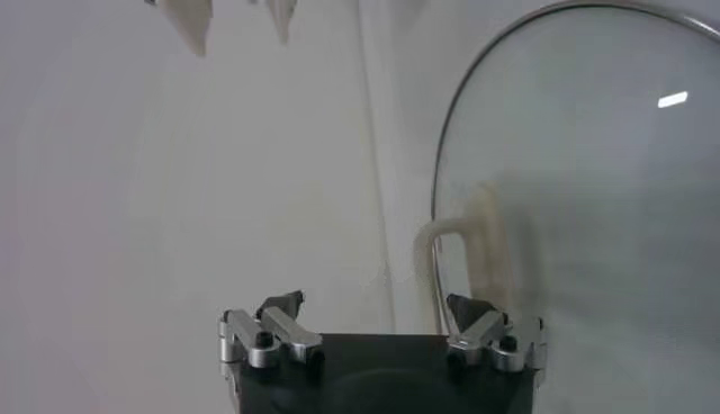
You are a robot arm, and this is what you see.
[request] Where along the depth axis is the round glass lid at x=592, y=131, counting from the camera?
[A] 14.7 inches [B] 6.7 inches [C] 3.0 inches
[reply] [B] 6.7 inches
